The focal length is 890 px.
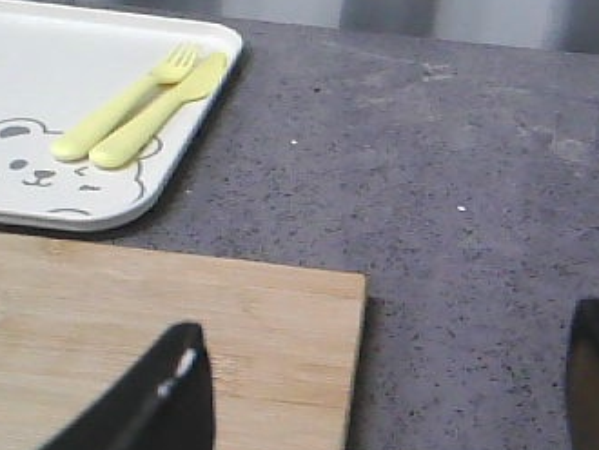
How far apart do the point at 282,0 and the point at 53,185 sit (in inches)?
12.52

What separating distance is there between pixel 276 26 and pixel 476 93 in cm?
17.9

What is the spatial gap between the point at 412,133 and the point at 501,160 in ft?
0.20

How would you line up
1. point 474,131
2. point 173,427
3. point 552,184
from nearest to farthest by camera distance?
point 173,427 → point 552,184 → point 474,131

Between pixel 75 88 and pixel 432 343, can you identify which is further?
pixel 75 88

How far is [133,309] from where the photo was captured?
1.305 feet

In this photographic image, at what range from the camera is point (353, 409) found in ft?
1.23

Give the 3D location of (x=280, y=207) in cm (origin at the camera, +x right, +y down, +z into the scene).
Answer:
(-1.0, -1.0, 49.6)

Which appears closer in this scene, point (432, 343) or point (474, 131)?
point (432, 343)

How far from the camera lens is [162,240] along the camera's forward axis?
0.47m

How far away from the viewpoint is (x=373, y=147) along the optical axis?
556 mm

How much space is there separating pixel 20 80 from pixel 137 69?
0.07 m

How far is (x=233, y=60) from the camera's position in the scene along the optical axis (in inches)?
24.57

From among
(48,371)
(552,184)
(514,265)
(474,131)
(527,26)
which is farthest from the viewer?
(527,26)

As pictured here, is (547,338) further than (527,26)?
No

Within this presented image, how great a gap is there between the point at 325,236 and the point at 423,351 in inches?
3.78

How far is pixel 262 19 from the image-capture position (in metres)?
0.75

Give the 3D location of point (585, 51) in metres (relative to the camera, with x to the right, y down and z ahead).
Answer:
(0.237, -0.143, 0.718)

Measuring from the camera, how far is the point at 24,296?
40.2 centimetres

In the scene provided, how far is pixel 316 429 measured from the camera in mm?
346

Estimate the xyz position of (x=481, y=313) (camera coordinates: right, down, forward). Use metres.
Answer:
(0.087, 0.042, 0.427)

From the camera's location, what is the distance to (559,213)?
19.71 inches

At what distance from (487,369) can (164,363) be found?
313mm
